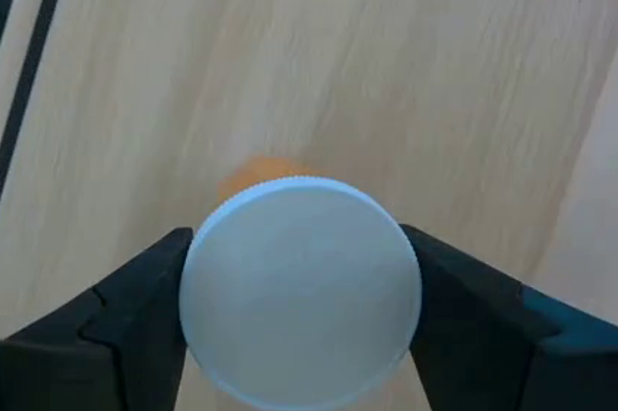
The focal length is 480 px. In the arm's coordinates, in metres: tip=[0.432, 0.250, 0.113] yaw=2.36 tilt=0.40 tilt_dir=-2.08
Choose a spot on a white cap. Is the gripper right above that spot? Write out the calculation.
White cap: at (301, 295)
Spot straight below the gripper: (289, 249)
Error right in the picture: about 0.003 m
Error up in the picture: about -0.004 m
Picture right, in the arm's axes = (cos(yaw), sin(yaw)) = (cos(2.36), sin(2.36)) = (-0.710, 0.704)
Picture up, in the arm's axes = (-sin(yaw), cos(yaw)) = (-0.704, -0.710)
Move = error right * picture right + error up * picture up = 0.003 * (-0.710, 0.704) + (-0.004) * (-0.704, -0.710) = (0.001, 0.005) m
Goal = tip + move = (0.432, 0.250) + (0.001, 0.005) = (0.433, 0.255) m
Distance to move = sqrt(0.001^2 + 0.005^2) = 0.005 m
Lined up (within 0.02 m)? 0.005 < 0.02, so yes
